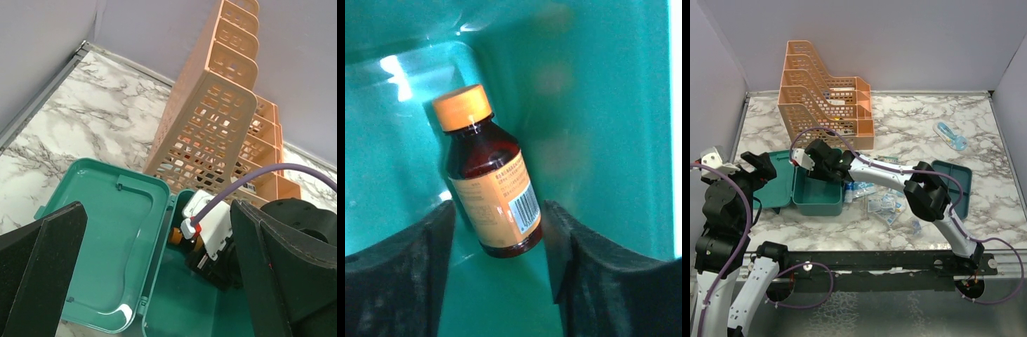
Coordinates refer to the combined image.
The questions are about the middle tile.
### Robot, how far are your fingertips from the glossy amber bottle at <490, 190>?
1 centimeter

